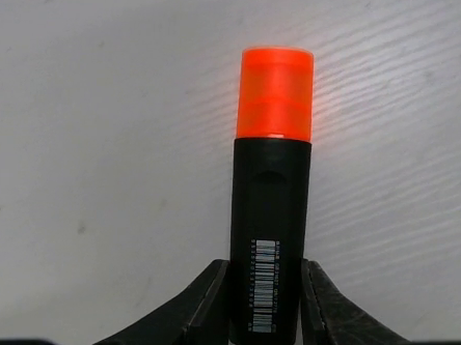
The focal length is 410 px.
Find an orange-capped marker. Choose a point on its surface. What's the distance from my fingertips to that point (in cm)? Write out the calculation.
Where the fingertips would meet: at (266, 268), depth ≈ 14.9 cm
Orange-capped marker: at (273, 148), depth ≈ 13.7 cm
Forward = object depth - fingertip depth = 13.7 - 14.9 = -1.2 cm
Right of the fingertips ≈ 0.3 cm
Down from the fingertips ≈ -4.2 cm
Straight-line distance = sqrt(forward^2 + right^2 + down^2) = sqrt((-1.2)^2 + 0.3^2 + (-4.2)^2) = 4.4 cm
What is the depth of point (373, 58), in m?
0.15
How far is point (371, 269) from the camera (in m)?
0.15
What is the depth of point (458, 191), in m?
0.15
